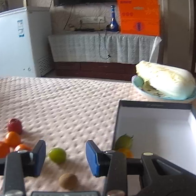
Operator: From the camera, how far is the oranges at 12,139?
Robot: 28.5 cm
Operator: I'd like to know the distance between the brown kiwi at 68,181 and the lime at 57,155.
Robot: 5.5 cm
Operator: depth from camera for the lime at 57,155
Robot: 25.9 cm
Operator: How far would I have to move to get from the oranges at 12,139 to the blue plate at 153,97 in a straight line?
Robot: 33.3 cm
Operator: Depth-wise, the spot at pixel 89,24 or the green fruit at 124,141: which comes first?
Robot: The green fruit at 124,141
